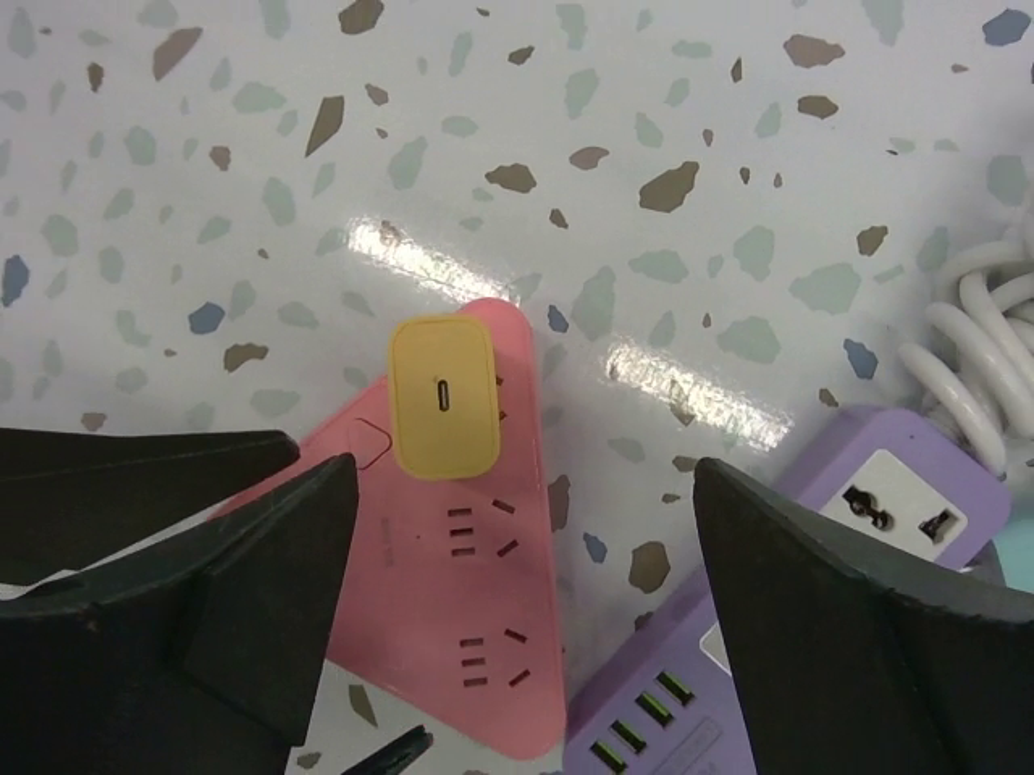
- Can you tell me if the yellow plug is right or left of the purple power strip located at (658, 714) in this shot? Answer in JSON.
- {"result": "left"}
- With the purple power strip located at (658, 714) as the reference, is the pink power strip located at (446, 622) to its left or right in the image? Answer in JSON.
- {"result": "left"}
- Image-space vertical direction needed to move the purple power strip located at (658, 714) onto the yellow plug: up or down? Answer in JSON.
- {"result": "up"}
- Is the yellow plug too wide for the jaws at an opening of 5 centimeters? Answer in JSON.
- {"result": false}
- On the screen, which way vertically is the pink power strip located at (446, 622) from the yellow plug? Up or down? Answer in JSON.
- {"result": "down"}
